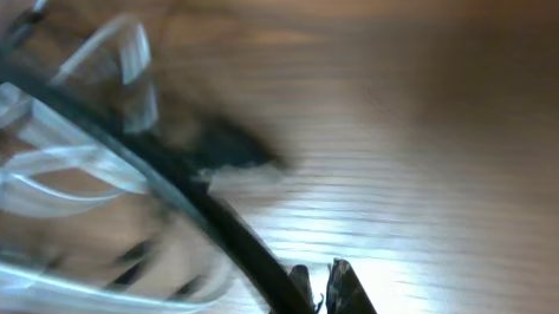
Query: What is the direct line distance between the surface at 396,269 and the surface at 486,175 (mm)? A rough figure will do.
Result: 54
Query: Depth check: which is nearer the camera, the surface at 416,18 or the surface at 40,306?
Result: surface at 416,18
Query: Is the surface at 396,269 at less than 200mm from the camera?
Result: Yes.
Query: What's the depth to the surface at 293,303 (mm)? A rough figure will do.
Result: 75
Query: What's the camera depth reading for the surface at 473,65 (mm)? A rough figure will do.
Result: 143
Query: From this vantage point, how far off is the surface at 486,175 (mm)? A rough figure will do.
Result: 146
